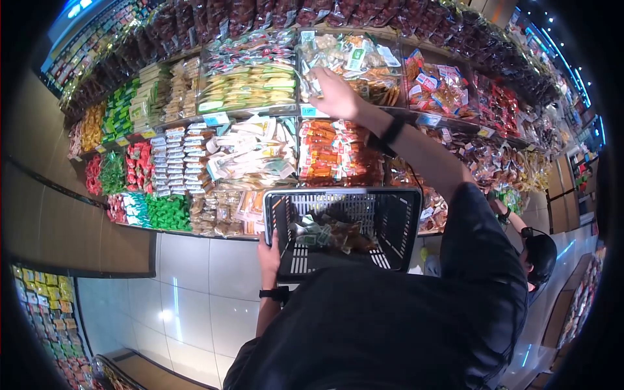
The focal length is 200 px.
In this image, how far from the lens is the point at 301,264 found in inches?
28.26

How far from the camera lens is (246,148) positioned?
62.4cm

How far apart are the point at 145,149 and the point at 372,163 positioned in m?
0.974

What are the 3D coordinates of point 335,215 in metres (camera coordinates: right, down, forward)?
(0.124, 0.085, 0.829)

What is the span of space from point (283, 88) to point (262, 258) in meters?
0.493

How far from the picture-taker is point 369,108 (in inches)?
12.78

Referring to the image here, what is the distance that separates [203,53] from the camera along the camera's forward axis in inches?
17.49

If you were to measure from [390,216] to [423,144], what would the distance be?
1.662 ft

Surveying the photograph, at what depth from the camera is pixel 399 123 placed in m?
0.670

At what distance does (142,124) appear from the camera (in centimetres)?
47.0

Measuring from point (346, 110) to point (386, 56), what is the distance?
11.40 inches

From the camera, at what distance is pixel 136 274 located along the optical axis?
1.289 metres

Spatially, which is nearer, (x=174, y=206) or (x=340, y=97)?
(x=340, y=97)

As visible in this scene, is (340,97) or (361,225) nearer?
(340,97)

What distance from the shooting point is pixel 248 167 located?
62.9 centimetres

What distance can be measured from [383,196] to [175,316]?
5.327 m

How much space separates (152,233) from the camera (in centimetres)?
142.4

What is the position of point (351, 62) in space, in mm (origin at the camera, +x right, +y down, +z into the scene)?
(119, -349, 431)

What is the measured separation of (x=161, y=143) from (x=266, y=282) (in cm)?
64.2

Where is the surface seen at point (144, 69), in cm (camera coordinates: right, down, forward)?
(-61.5, -47.9, 45.4)
